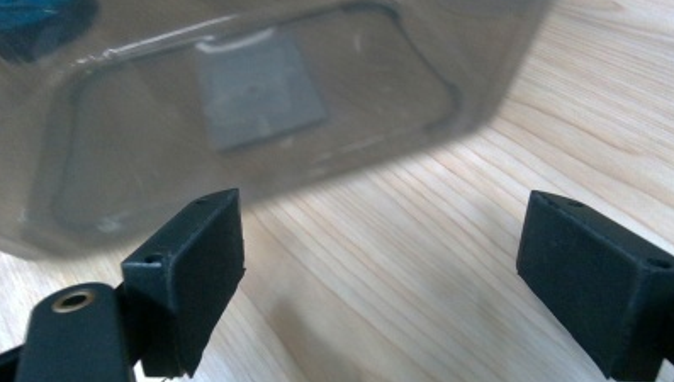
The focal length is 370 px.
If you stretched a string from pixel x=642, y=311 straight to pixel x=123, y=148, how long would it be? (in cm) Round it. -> They're about 18 cm apart.
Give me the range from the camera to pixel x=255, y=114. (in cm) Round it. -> 17 cm.
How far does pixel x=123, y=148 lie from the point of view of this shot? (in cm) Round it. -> 16 cm, roughly.
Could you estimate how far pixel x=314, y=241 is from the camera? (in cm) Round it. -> The depth is 13 cm.
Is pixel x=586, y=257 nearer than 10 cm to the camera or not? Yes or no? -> Yes.
